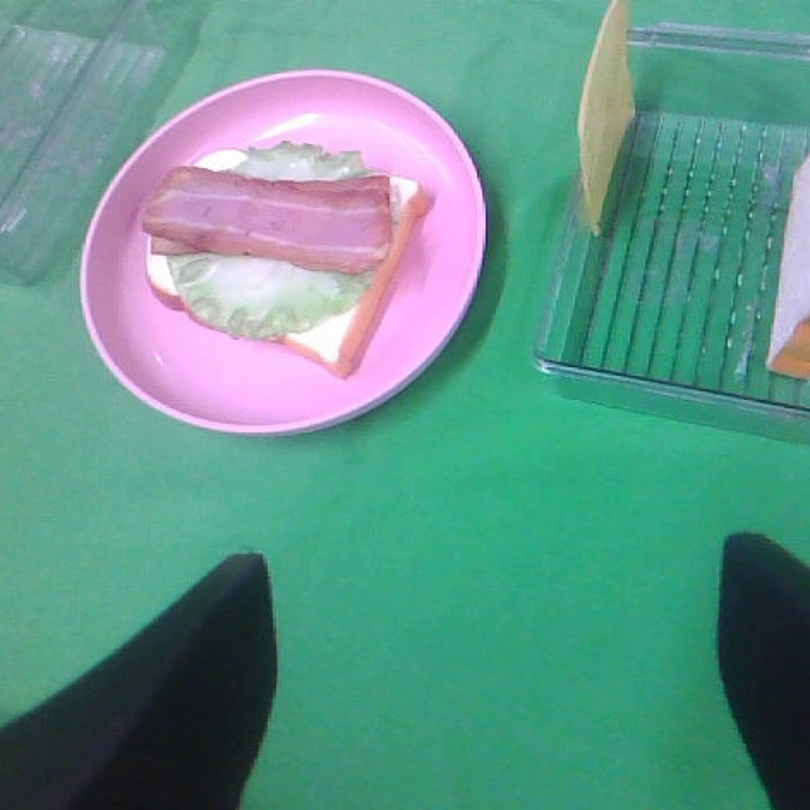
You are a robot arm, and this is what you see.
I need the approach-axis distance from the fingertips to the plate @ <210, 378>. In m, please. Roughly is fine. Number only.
0.30

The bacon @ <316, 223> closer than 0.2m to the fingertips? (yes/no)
no

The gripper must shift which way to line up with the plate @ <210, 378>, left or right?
left

